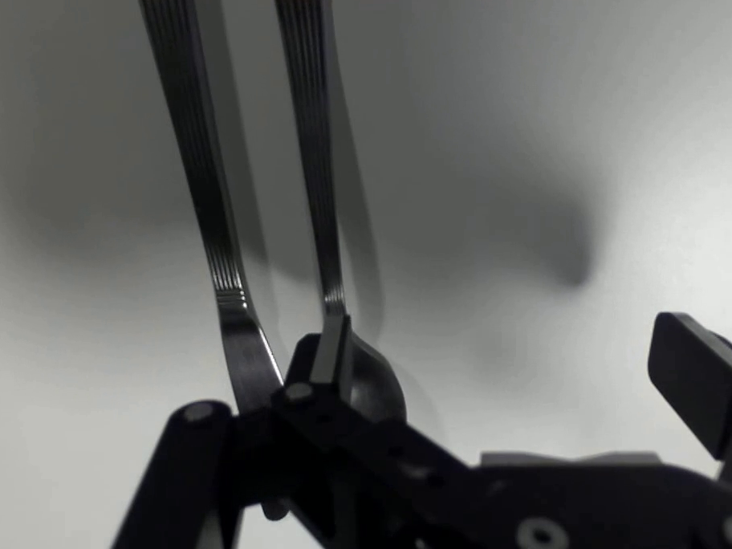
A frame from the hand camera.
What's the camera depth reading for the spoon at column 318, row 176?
175 mm
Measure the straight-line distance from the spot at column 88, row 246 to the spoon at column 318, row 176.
84 mm
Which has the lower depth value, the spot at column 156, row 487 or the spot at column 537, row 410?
The spot at column 156, row 487
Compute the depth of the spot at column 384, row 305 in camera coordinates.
191 mm
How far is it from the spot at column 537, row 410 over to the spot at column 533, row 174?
88 mm
